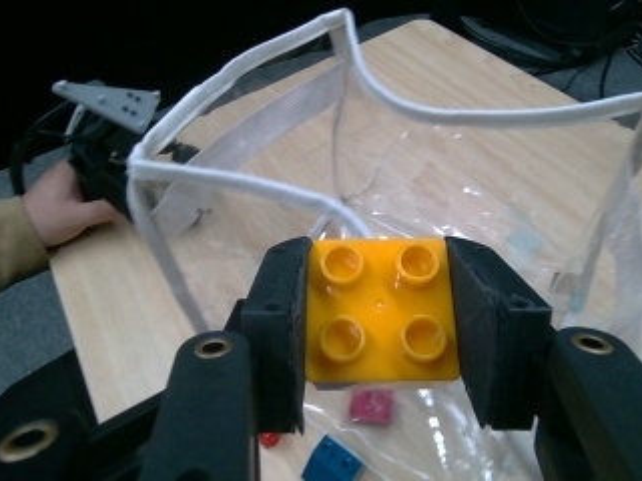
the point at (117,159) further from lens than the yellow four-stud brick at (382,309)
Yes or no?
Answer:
yes
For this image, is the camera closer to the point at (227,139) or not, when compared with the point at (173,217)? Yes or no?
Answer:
no
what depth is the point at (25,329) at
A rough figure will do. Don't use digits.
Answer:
one hundred eighteen centimetres
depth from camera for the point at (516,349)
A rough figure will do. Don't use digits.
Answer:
seven centimetres
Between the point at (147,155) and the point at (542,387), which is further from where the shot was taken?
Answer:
the point at (147,155)
